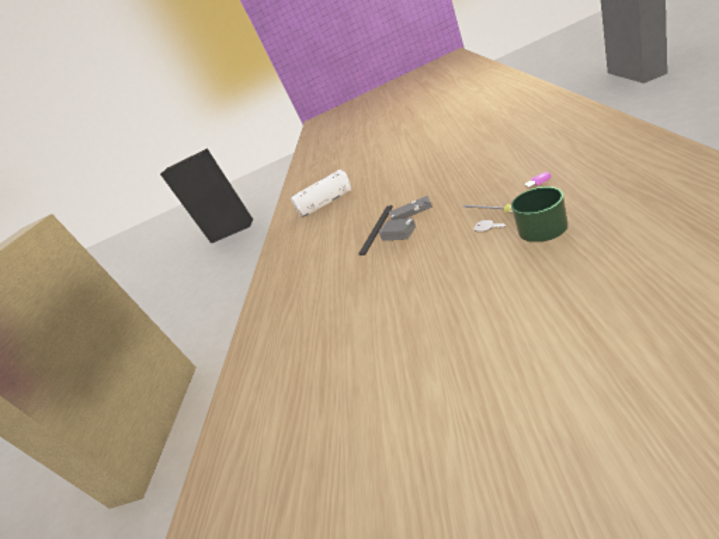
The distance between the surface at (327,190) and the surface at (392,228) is 0.278 m.
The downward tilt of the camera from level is 31 deg.
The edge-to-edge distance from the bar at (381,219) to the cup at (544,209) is 0.243 m.
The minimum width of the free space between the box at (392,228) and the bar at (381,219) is 0.020 m.
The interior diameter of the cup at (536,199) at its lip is 0.058 m.
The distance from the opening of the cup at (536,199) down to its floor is 0.042 m.
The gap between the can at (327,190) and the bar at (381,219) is 0.159 m.
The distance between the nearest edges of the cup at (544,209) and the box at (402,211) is 0.184 m.
